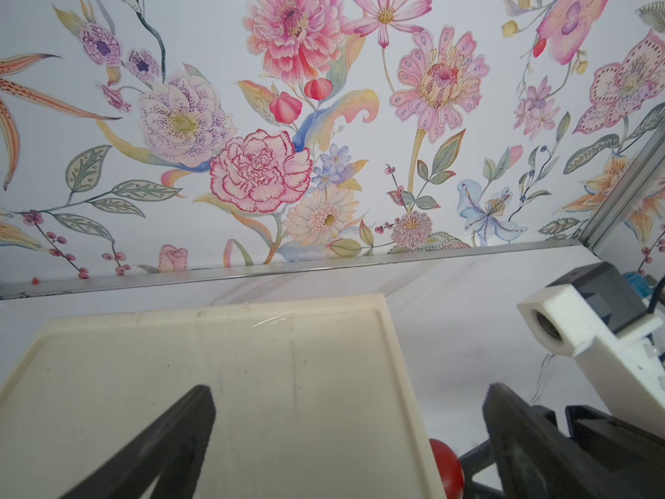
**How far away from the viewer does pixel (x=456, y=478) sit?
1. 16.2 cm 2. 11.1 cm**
1

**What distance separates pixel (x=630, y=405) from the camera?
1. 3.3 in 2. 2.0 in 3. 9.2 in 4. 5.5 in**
4

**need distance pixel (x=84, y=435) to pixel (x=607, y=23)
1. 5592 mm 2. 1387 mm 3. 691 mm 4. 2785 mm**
3

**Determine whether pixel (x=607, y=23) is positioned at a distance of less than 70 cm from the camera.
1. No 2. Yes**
2

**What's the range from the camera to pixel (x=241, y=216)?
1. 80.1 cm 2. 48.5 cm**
2

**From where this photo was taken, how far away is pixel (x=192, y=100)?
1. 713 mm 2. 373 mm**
2

